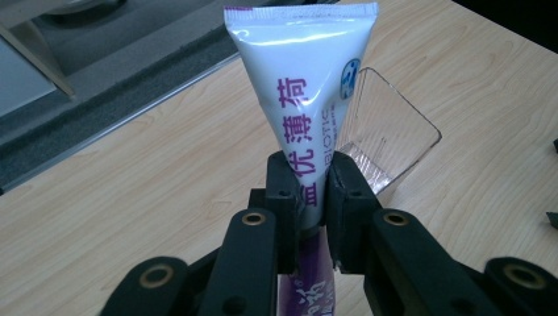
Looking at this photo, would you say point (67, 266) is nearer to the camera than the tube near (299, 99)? no
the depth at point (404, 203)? 0.312 metres
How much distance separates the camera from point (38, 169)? 1.054 metres
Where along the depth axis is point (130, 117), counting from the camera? 1.155 metres
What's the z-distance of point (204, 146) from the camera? 0.365 metres
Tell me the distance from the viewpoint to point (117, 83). 1.253 metres
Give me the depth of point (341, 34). 0.073 metres
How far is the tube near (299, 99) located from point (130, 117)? 1.246 metres
